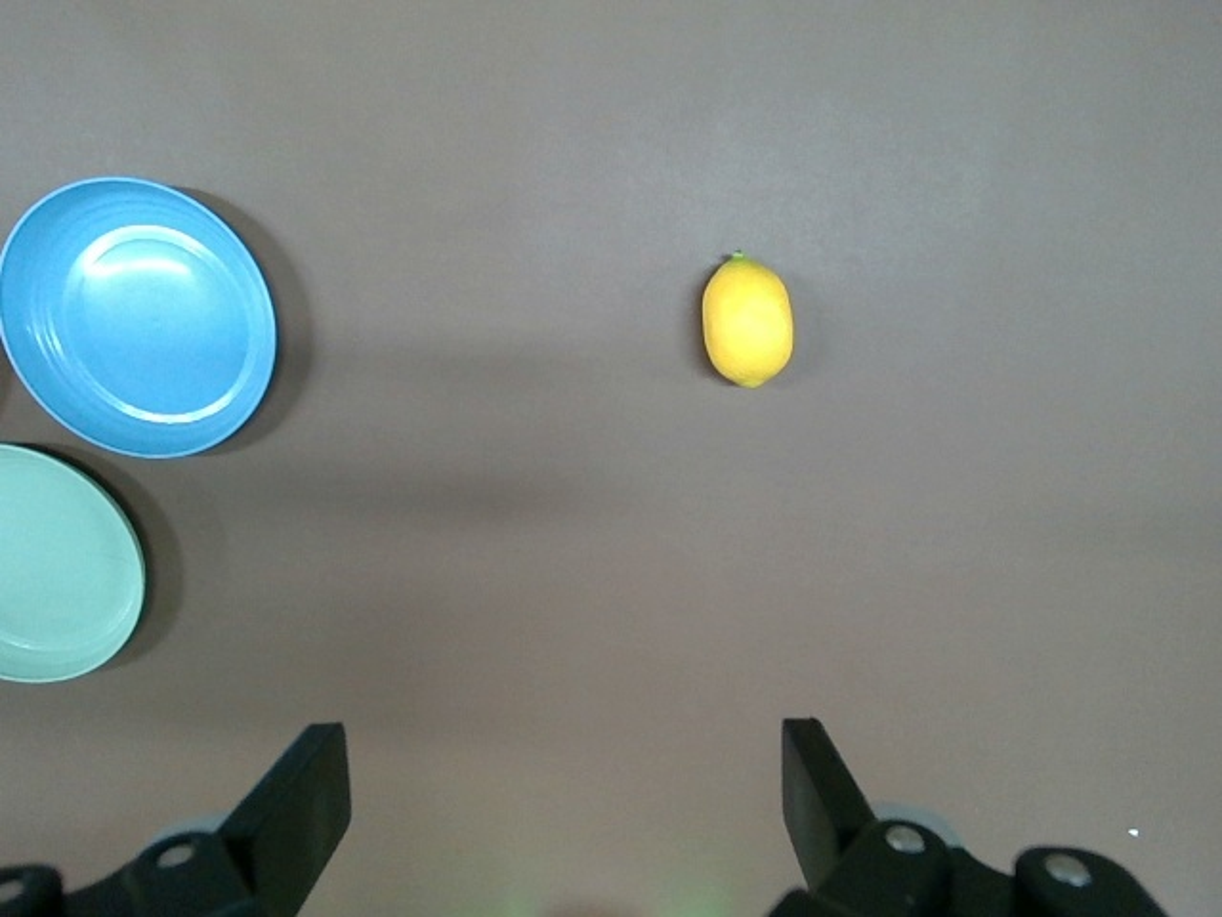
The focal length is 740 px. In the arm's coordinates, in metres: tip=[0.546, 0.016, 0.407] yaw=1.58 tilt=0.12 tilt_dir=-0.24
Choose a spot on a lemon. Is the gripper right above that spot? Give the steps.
Lemon: at (749, 316)
Going straight down, the gripper lands at: (611, 413)
Offset right in the picture ≈ 0.093 m
Offset up in the picture ≈ 0.074 m
Picture right, in the arm's axes = (cos(yaw), sin(yaw)) = (cos(1.58), sin(1.58)) = (-0.009, 1.000)
Picture up, in the arm's axes = (-sin(yaw), cos(yaw)) = (-1.000, -0.009)
Move = offset right × picture right + offset up × picture up = 0.093 × (-0.009, 1.000) + 0.074 × (-1.000, -0.009) = (-0.075, 0.092) m
New position = tip + move = (0.546, 0.016) + (-0.075, 0.092) = (0.471, 0.108) m
Length of the move = √((-0.075)² + 0.092²) = 0.119 m
Lined up (within 0.02 m)? 0.119 ≥ 0.02, so no
